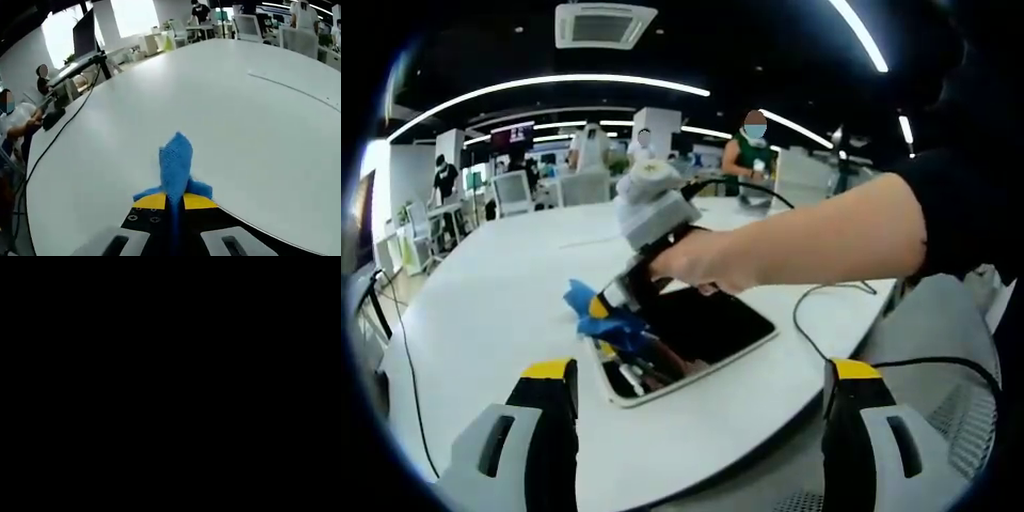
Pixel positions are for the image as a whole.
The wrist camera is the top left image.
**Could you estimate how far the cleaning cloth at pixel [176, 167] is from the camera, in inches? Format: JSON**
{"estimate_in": 4.4}

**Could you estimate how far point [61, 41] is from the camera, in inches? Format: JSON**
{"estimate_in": 99.5}

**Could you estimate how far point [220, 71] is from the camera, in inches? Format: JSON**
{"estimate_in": 13.7}

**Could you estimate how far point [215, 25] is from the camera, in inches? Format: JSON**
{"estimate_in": 117.8}

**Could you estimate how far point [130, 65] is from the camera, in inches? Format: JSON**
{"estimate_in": 138.6}

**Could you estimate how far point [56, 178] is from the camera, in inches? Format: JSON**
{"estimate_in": 7.0}

